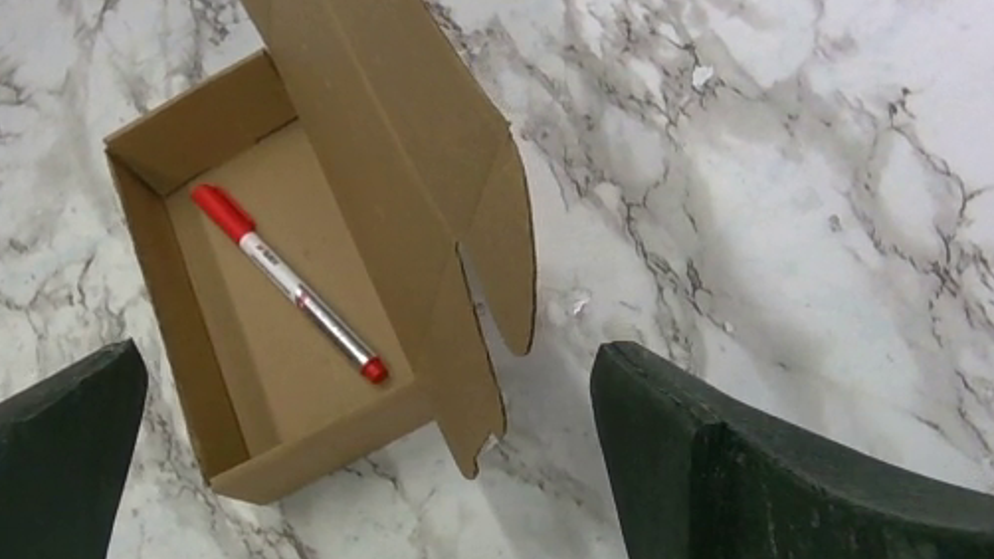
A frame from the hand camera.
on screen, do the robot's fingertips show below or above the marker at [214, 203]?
below

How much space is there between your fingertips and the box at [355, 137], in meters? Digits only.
0.138

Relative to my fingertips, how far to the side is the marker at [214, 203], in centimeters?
left: 8.4

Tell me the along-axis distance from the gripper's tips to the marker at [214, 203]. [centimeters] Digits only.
19.1

